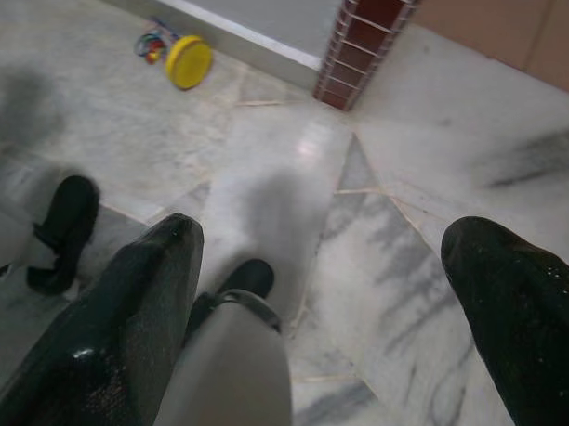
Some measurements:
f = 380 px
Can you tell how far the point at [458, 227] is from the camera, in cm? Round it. Approximately 9 centimeters
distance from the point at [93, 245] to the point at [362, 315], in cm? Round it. Approximately 46 centimeters
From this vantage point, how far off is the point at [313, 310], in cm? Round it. Approximately 64 centimeters
